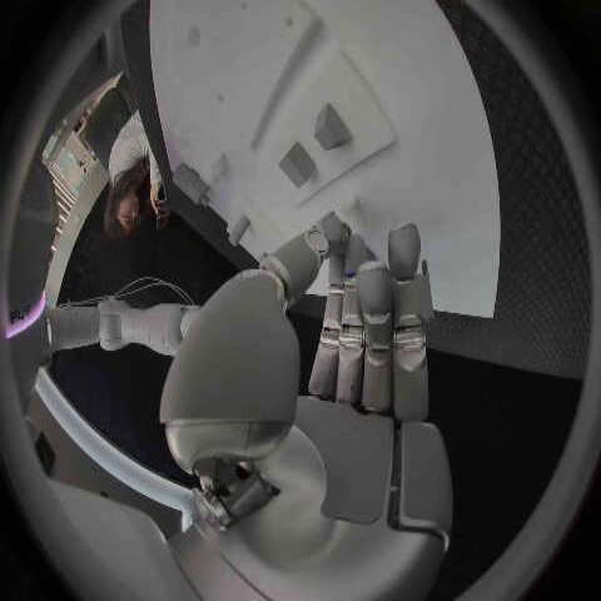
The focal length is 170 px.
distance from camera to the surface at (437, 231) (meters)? 0.099 m
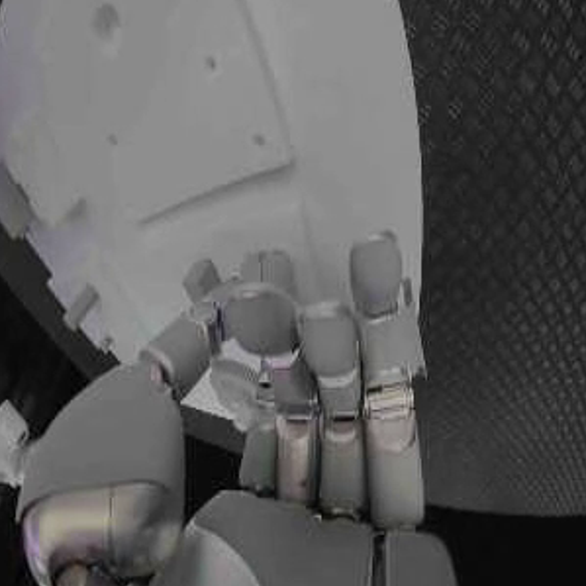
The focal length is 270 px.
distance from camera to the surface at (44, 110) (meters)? 0.107 m
